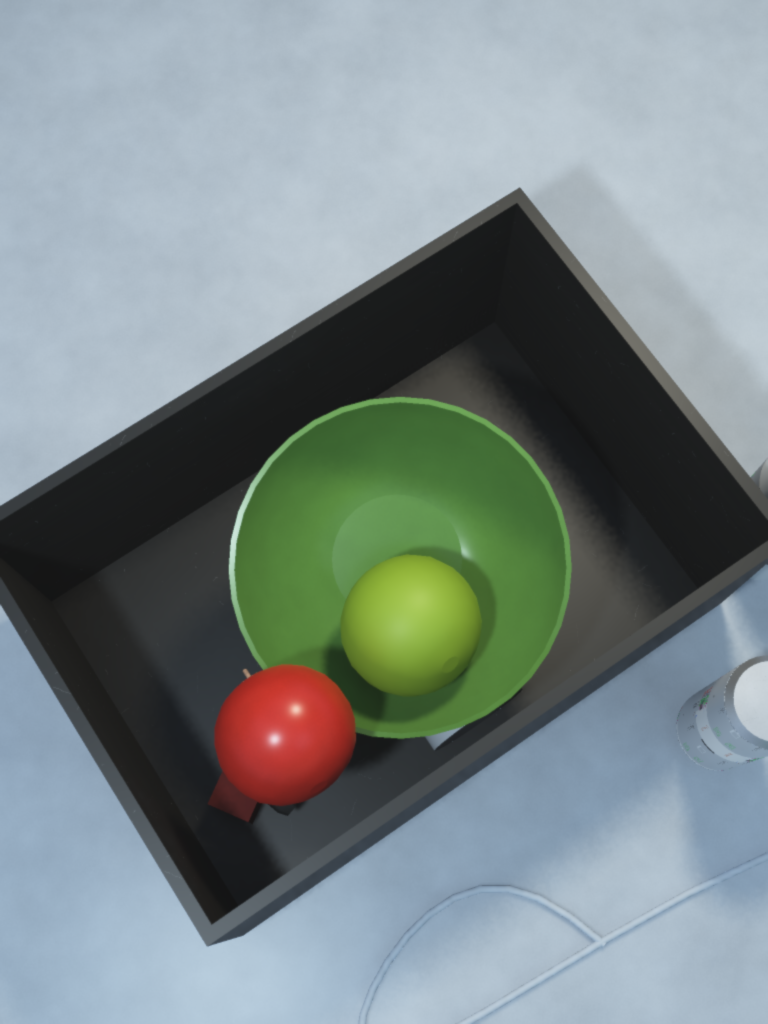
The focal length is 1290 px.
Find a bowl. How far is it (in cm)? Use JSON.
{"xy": [385, 509], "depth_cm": 78.7}
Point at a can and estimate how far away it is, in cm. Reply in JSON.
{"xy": [728, 718], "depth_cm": 72.1}
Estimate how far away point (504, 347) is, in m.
0.921
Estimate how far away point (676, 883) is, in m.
0.820
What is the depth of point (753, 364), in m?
0.920
